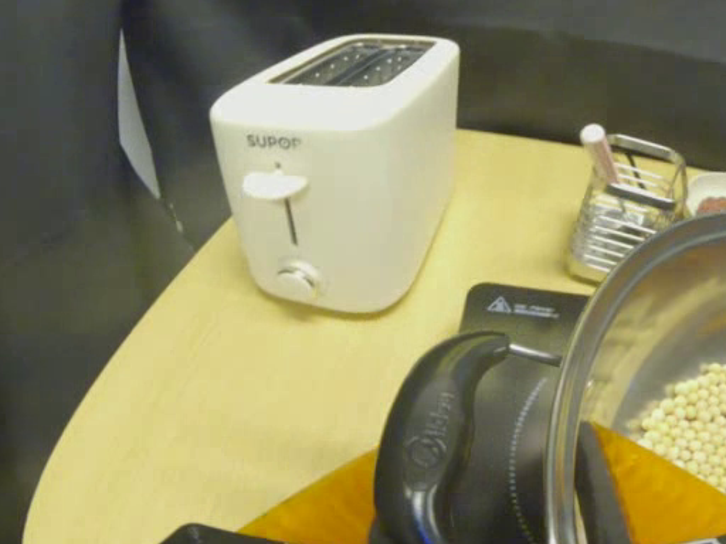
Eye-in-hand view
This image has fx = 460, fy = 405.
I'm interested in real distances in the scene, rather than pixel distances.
range point column 339, row 281 to point column 631, row 269	20.6 cm.
distance between point column 196, row 116 and point column 687, row 325	70.3 cm.
point column 594, row 336 camera depth	12.4 cm.
point column 594, row 336 ↔ point column 362, row 514 distance	8.9 cm.
